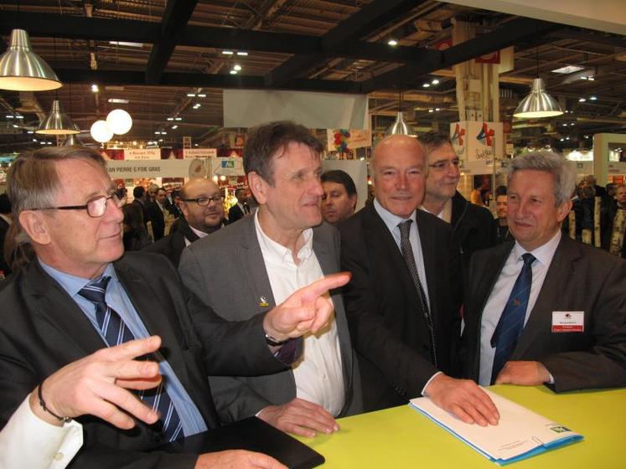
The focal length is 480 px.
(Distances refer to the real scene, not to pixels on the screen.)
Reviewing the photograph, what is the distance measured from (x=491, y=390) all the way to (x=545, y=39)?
9.53m

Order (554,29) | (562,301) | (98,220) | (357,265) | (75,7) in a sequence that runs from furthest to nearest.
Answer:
(75,7) → (554,29) → (357,265) → (562,301) → (98,220)

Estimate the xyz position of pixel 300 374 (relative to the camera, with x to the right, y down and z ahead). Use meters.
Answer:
(-0.05, 0.57, 1.93)

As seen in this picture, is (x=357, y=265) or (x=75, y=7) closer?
(x=357, y=265)

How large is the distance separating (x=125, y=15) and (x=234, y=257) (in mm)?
6939

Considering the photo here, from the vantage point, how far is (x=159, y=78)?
5680 millimetres

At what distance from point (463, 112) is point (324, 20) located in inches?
118

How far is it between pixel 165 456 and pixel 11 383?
44cm

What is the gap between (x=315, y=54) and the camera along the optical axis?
5039 millimetres

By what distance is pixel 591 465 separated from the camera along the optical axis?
115 cm

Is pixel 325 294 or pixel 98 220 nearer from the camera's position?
pixel 98 220

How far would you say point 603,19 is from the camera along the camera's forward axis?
504 cm

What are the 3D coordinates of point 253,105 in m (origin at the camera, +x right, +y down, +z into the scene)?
(-0.79, -1.73, 6.33)

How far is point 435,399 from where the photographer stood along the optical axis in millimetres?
1523

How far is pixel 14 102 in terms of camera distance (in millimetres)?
15070

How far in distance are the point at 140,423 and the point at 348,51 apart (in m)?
4.52

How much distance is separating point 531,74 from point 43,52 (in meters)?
11.8

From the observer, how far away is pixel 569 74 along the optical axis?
1294cm

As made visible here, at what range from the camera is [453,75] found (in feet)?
39.6

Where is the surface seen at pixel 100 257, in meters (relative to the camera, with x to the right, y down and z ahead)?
(-0.71, 0.08, 1.59)

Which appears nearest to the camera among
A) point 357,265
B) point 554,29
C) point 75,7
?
point 357,265

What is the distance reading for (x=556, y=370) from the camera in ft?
5.29

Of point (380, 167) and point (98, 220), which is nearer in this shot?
point (98, 220)
